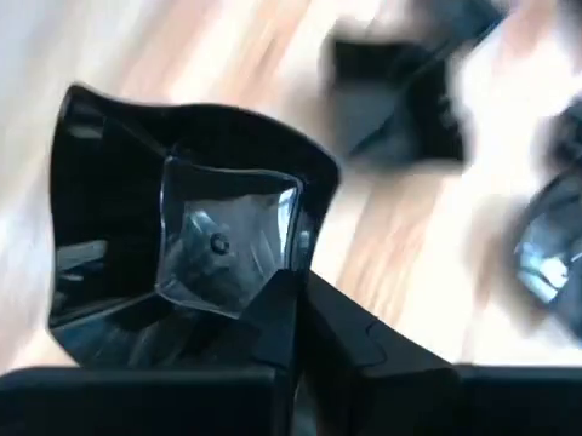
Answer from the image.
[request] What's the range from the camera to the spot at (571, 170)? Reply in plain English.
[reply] Approximately 0.303 m.
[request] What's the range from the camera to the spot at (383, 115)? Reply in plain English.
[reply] Approximately 0.244 m.
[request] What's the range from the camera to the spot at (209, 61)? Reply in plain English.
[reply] Approximately 0.235 m.
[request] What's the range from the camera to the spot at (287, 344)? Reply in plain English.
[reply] Approximately 0.066 m.
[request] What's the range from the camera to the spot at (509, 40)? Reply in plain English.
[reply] Approximately 0.321 m.
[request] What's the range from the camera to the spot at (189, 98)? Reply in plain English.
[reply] Approximately 0.226 m.
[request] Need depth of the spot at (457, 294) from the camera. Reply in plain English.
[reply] 0.257 m from the camera.
